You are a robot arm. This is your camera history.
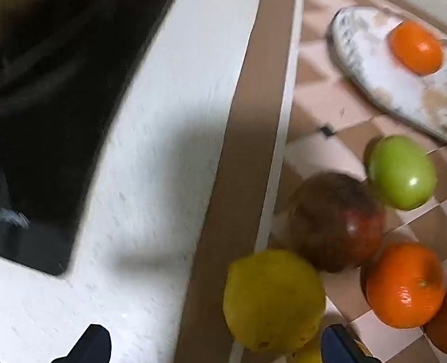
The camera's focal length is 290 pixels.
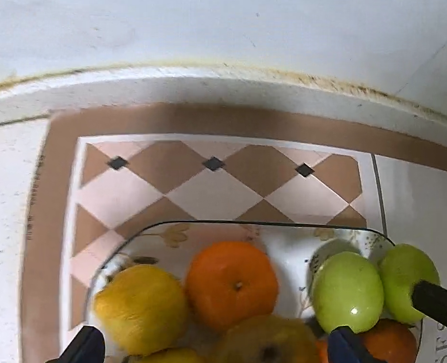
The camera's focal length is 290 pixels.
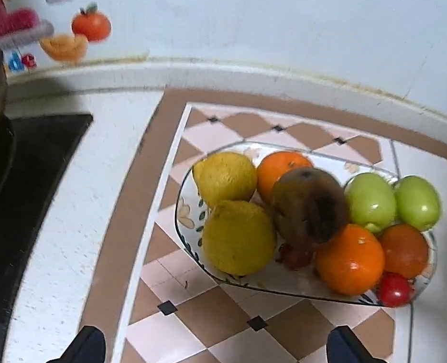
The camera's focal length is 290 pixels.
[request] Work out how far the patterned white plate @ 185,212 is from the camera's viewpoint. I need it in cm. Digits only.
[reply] 27
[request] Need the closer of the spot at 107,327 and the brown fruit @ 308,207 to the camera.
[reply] brown fruit @ 308,207
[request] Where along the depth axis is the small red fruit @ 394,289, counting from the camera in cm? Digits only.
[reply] 21
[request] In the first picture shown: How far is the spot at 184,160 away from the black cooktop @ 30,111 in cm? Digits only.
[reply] 16
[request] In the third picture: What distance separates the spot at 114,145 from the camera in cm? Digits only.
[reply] 36
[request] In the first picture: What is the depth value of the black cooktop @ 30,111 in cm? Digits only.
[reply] 23
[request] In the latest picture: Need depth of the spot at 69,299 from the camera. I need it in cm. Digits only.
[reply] 25
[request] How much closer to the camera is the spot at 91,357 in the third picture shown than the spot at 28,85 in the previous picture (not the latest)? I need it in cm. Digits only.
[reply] 14
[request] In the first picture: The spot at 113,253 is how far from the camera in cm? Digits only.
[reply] 20
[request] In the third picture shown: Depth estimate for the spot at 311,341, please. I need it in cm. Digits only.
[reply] 23
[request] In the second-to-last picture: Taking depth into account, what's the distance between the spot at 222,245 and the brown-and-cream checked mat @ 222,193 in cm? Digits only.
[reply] 7
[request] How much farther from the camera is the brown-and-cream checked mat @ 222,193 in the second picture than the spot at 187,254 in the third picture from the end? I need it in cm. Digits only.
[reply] 5
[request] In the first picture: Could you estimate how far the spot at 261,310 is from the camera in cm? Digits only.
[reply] 14
